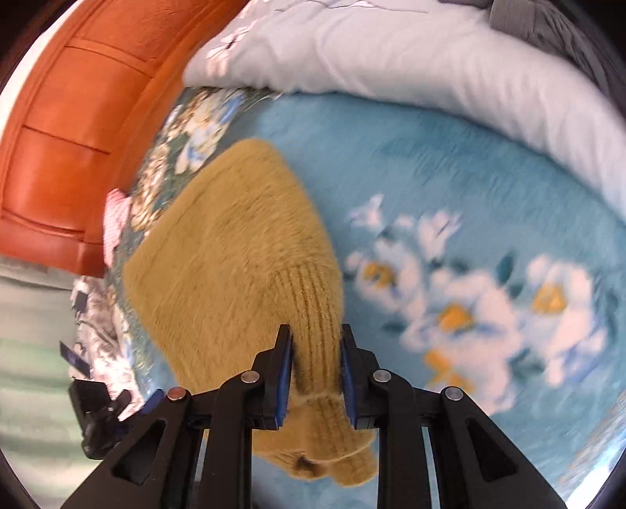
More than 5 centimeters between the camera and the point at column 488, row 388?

Yes.

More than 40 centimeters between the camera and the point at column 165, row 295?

No.

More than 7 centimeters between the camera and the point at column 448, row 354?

Yes.

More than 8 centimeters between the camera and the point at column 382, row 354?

Yes.

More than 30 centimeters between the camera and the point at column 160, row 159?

Yes.

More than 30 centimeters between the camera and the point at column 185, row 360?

No.

